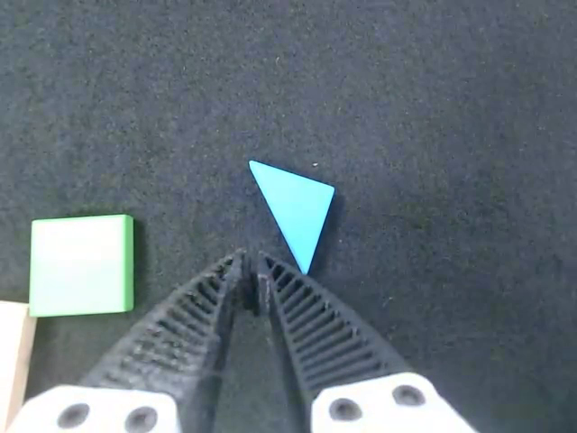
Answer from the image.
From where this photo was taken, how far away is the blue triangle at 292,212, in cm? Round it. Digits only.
15
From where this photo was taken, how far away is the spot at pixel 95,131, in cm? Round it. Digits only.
17
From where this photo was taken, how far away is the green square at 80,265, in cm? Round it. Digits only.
15
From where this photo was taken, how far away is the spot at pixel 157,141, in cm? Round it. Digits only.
17
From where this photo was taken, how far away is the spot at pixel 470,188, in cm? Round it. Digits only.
16
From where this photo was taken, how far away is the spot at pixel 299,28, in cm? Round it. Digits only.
17
